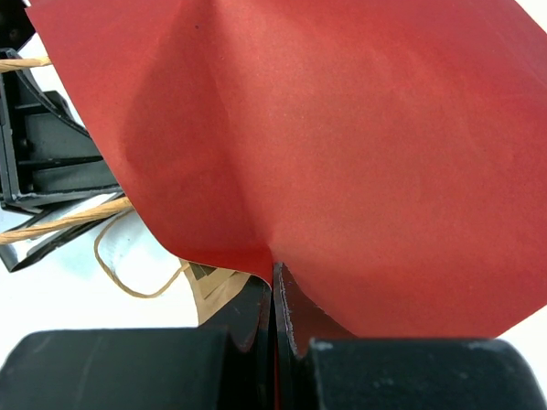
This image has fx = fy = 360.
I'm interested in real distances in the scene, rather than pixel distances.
The direct distance between the spot at (468, 63) and the spot at (323, 206) works out to 10.1 cm.
From the look of it, the spot at (499, 152) is 16.3 cm from the camera.
Of the spot at (252, 293) and the spot at (383, 253), the one with the larger depth is the spot at (383, 253).
